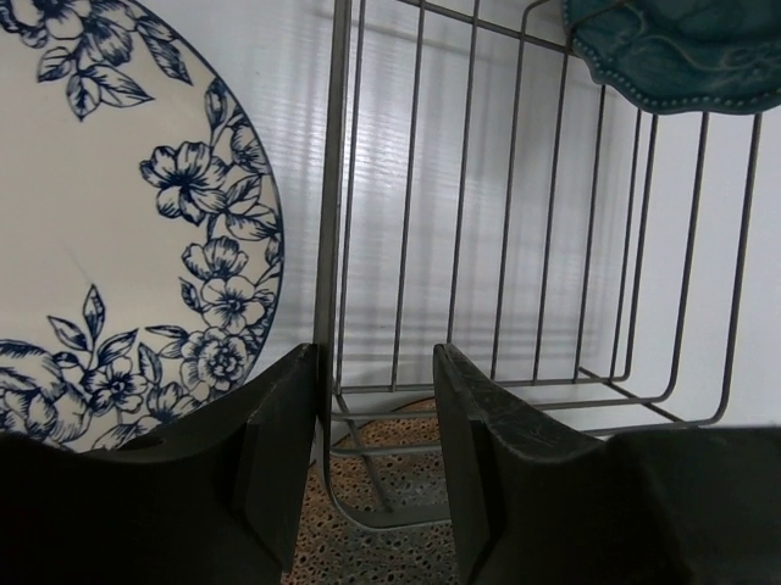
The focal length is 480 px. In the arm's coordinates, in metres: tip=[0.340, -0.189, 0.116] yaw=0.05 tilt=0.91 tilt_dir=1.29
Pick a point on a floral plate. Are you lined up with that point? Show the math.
Floral plate: at (142, 216)
Where the gripper would land, going straight down: (305, 322)
Error right in the image ≈ -0.072 m
Error up in the image ≈ 0.050 m
Image right, in the arm's axes = (cos(yaw), sin(yaw)) = (cos(0.05), sin(0.05)) = (0.999, 0.050)
Image up, in the arm's axes = (-sin(yaw), cos(yaw)) = (-0.050, 0.999)
Move = error right × image right + error up × image up = -0.072 × (0.999, 0.050) + 0.050 × (-0.050, 0.999) = (-0.074, 0.046) m
Goal = tip + move = (0.340, -0.189) + (-0.074, 0.046) = (0.266, -0.143) m
Length of the move = √((-0.074)² + 0.046²) = 0.087 m
Lined up (within 0.02 m)? 0.087 ≥ 0.02, so no
